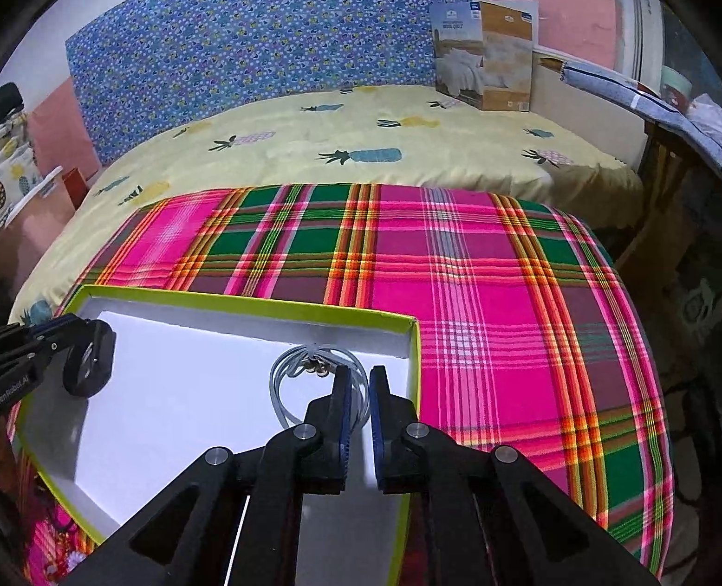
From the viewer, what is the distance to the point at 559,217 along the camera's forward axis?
23.3 centimetres

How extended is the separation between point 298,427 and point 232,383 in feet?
0.270

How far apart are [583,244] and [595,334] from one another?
0.107 meters

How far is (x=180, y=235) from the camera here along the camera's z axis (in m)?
0.246

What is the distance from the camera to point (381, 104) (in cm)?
89.3

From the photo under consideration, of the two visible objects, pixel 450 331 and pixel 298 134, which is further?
pixel 298 134

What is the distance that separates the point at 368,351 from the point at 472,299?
7.9cm

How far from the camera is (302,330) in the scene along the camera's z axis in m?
0.145

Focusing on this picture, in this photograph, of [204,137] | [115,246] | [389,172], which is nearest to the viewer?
[115,246]

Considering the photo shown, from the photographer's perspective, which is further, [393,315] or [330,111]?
[330,111]

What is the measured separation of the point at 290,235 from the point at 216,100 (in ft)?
3.978

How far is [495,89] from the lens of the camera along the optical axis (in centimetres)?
86.1

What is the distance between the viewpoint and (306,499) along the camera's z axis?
10.0cm

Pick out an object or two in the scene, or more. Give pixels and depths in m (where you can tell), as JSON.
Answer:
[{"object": "pineapple-print bedsheet", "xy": [314, 132], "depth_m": 0.678}, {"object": "silvery coiled chain", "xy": [290, 377]}, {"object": "watch", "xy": [93, 363]}]

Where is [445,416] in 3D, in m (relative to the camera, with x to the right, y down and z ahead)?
(0.042, 0.061, 0.128)

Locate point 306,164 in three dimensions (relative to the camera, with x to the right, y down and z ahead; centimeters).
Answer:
(-10.3, -24.6, 50.2)

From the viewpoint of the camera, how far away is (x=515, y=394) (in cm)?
13.1

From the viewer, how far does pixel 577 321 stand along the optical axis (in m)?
0.156
